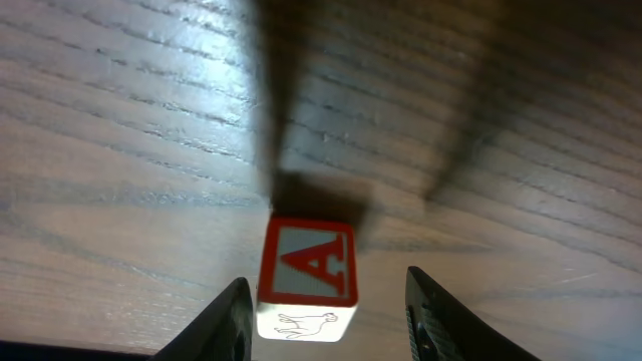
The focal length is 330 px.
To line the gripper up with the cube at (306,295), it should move 0.3 cm left and 0.5 cm up.
